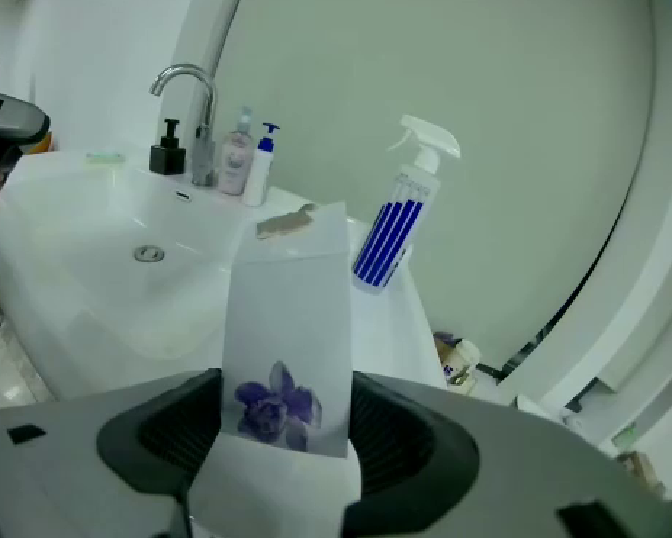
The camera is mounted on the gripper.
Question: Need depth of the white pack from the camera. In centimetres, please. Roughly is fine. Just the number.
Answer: 9

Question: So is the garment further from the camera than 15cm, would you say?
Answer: Not visible

